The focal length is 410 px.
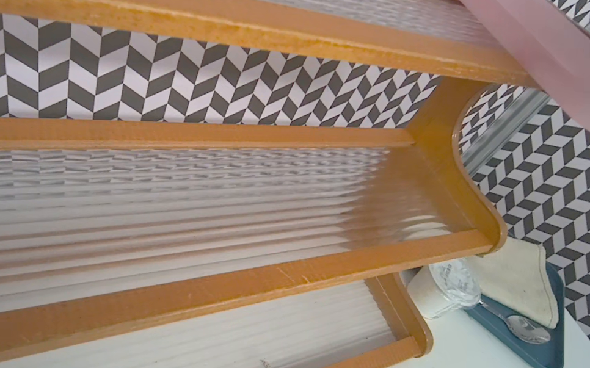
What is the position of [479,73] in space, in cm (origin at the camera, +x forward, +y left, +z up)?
(25.8, -10.1, 5.8)

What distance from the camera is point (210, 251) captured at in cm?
25.3

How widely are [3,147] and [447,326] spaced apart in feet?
1.73

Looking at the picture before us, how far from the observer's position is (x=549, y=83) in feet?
0.92

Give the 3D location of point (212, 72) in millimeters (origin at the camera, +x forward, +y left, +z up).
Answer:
(436, 89, 110)

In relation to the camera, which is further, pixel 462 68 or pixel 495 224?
pixel 495 224

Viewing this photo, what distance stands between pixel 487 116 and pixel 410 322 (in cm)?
45.4

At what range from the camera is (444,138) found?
0.44 meters

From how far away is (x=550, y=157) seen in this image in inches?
31.33

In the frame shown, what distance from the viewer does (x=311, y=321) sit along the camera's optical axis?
439 mm

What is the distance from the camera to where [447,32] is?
269mm

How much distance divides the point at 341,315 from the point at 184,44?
1.033ft

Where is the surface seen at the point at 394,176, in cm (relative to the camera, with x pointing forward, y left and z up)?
(41.4, -9.0, 0.5)

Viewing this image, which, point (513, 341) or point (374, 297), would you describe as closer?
point (374, 297)

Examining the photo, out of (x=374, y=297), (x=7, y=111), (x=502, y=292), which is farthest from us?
(x=502, y=292)

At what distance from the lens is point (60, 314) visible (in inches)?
7.12

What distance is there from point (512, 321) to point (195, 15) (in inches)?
23.89

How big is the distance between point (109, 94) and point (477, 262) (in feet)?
1.79

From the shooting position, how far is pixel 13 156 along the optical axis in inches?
8.79

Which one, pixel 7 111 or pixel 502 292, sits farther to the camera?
pixel 502 292

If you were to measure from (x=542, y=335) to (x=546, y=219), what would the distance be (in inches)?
10.36

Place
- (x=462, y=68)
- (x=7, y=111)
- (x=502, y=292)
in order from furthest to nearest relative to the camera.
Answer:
1. (x=502, y=292)
2. (x=7, y=111)
3. (x=462, y=68)

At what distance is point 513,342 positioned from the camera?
0.58m
